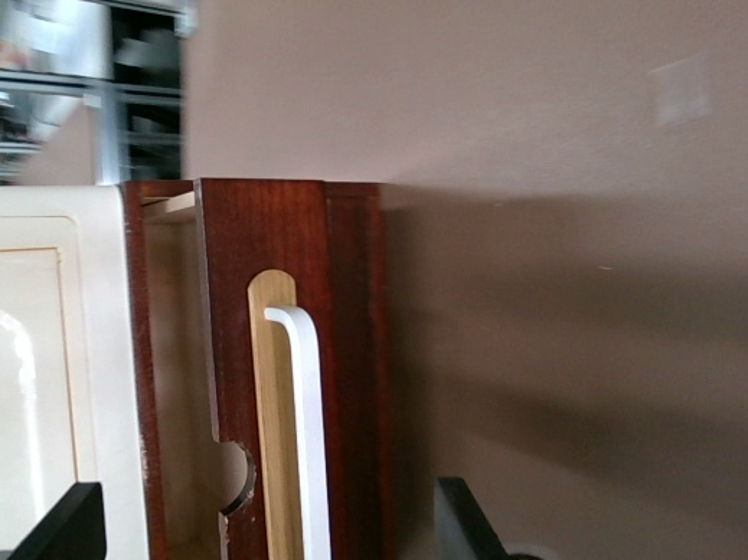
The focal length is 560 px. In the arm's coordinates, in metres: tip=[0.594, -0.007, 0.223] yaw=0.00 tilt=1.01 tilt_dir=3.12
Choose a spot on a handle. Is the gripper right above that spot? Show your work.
Handle: pixel (306, 462)
Where the gripper would land: (649, 346)
Gap right in the picture ≈ -0.093 m
Gap up in the picture ≈ -0.060 m
Picture right, in the arm's axes = (cos(yaw), sin(yaw)) = (cos(0.00), sin(0.00)) = (1.000, 0.000)
Picture up, in the arm's axes = (-sin(yaw), cos(yaw)) = (0.000, 1.000)
Move = gap right · picture right + gap up · picture up = -0.093 · (1.000, 0.000) + (-0.060) · (0.000, 1.000) = (-0.093, -0.060) m
Goal = tip + move = (0.594, -0.007) + (-0.093, -0.060) = (0.501, -0.067) m
Length of the move = √((-0.093)² + (-0.060)²) = 0.111 m
Lined up (within 0.02 m)? 0.111 ≥ 0.02, so no
